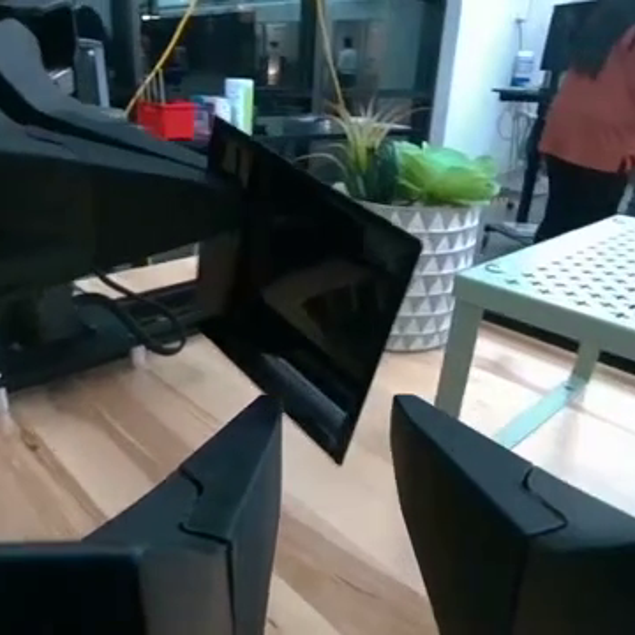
Horizontally, the white patterned pot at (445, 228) is offset from the gripper to the right.
Along where the gripper points, the separation between its tips and the white patterned pot is 35.2 cm.
